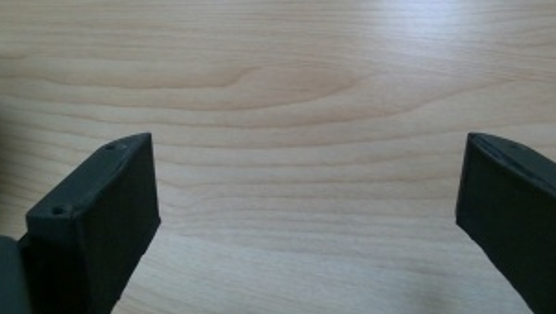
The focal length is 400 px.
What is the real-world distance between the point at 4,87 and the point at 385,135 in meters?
0.20

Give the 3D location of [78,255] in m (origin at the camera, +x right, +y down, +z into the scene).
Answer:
(-0.032, 0.016, 0.065)

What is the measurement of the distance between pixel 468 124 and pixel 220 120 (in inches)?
3.93

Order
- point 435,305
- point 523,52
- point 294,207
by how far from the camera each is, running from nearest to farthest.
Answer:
point 435,305, point 294,207, point 523,52

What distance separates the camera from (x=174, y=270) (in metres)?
0.14

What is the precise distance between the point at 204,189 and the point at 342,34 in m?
0.10

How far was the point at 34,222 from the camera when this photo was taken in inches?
2.48

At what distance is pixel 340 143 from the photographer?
0.16 meters

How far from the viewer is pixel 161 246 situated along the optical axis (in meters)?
0.14

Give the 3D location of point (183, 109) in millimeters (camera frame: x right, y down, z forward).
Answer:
(-42, -21, 180)

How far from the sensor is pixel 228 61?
0.19 m

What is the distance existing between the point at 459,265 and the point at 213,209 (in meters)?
0.08

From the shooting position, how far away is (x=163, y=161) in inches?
6.52

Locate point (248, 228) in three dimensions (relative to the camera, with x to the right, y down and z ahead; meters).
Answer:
(-0.010, 0.025, 0.143)

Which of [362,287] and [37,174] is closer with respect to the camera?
[362,287]

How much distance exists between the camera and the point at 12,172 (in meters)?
0.17

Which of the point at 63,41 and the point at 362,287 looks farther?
the point at 63,41

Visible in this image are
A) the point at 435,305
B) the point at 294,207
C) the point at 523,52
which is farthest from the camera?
the point at 523,52

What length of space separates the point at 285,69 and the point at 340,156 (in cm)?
5.5

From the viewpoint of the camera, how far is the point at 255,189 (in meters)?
0.15

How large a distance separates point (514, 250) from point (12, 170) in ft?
0.62

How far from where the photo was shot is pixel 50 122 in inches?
7.37

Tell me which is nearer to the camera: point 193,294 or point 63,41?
point 193,294
